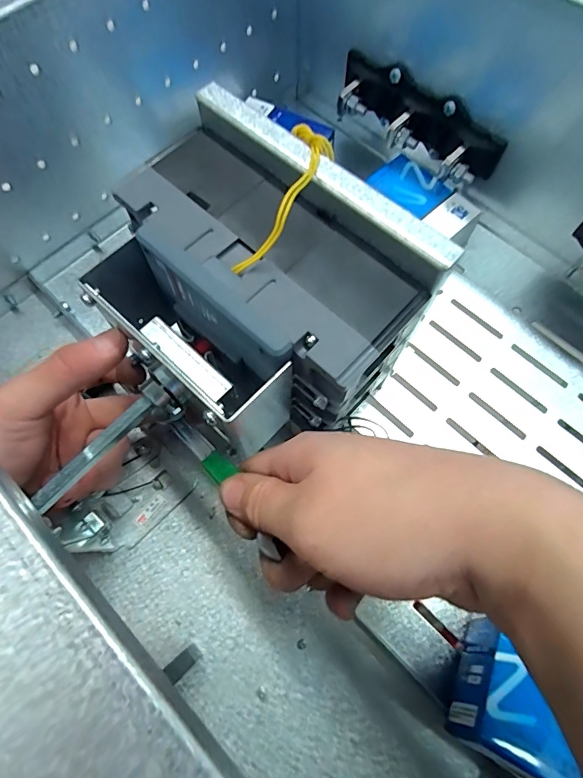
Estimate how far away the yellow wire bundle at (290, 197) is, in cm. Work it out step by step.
Edge pixels: (307, 124), (241, 274)
Actual size ≈ 8.0 cm
Apparent size = √((307 - 241)² + (274 - 124)²) = 164 px
Focal length ≈ 430 px
Distance = focal length · actual size / apparent size = 430 · 8.0 / 164 = 21.0 cm
